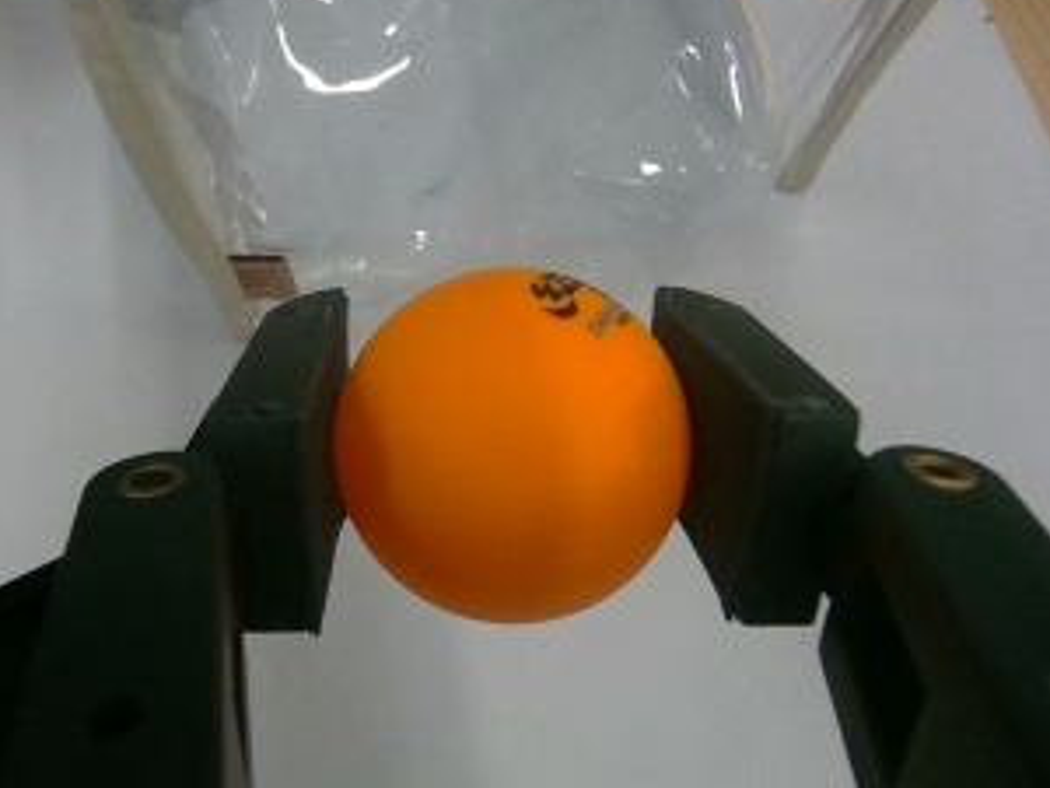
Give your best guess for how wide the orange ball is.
0.042 m
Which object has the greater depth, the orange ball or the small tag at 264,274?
The small tag
